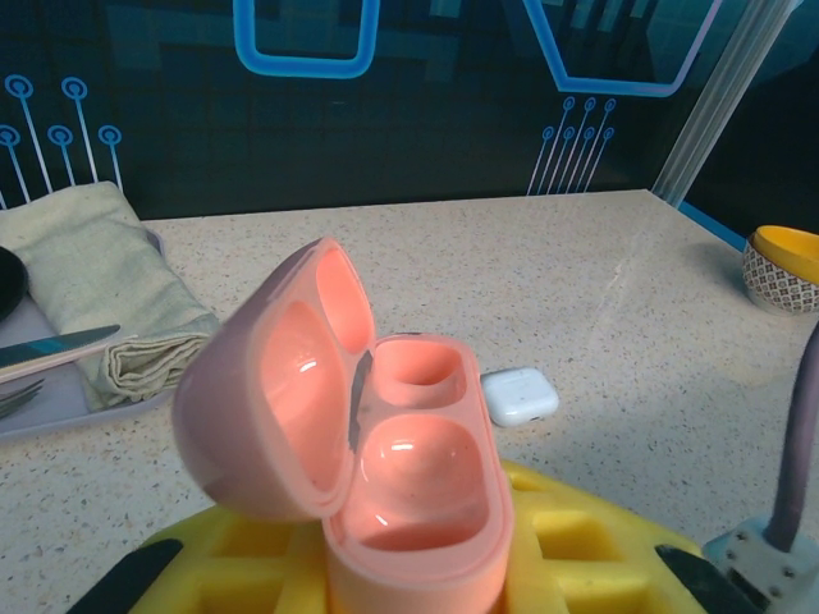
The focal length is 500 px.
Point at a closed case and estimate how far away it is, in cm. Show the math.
Position in the image: (518, 395)
Edge pixels: (514, 368), (527, 421)
Size in the image = √((527 - 514)² + (421 - 368)²) = 55 px
Actual size ≈ 4.3 cm
Depth = focal length · actual size / size in the image = 500 · 4.3 / 55 = 39.1 cm
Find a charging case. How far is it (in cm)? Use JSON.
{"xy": [384, 448], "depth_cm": 6.9}
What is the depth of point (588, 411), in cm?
39.6
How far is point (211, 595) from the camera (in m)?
0.061
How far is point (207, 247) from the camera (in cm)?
47.6
